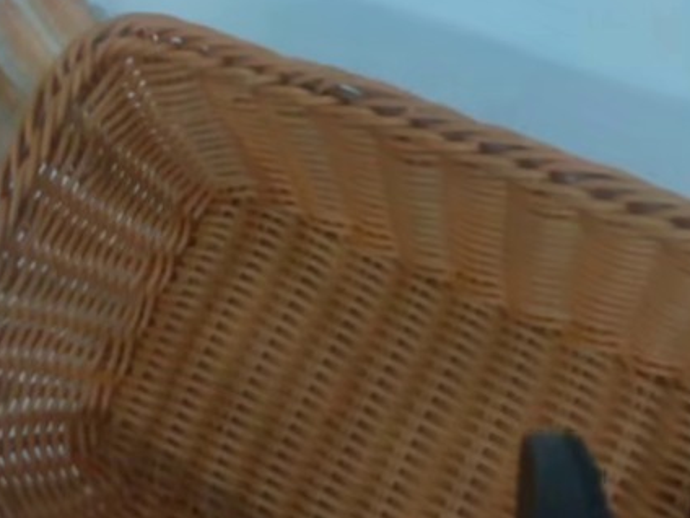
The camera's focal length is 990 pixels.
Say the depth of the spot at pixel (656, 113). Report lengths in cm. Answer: Roughly 37.7 centimeters.
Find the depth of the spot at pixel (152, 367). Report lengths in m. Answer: Roughly 0.398 meters.
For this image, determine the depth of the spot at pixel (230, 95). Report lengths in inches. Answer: Roughly 13.8 inches.
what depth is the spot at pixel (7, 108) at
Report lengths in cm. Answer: Roughly 43.4 centimeters.
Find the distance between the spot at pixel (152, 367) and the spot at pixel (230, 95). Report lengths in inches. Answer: Roughly 4.6 inches.
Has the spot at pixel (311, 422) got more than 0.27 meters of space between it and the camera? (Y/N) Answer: Y.
